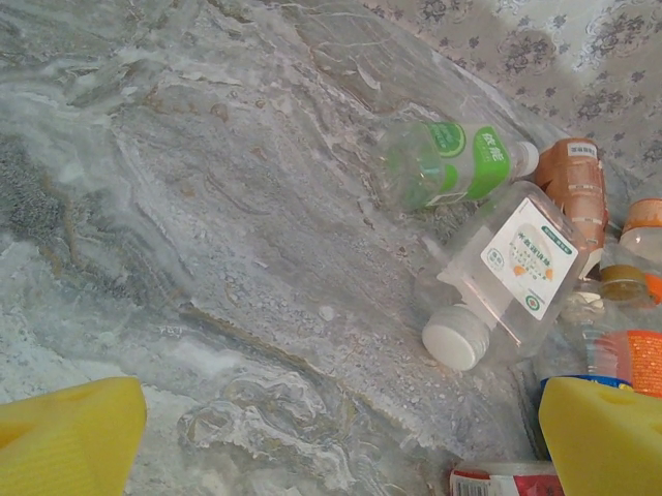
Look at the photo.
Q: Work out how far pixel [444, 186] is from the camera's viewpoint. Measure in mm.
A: It's roughly 299 mm from the lens.
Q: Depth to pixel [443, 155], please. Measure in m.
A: I'd say 0.29 m.
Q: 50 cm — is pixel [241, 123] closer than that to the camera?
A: Yes
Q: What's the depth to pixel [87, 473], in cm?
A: Looks like 7 cm.
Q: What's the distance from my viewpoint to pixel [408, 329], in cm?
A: 29 cm from the camera.
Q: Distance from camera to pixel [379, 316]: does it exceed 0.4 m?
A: No
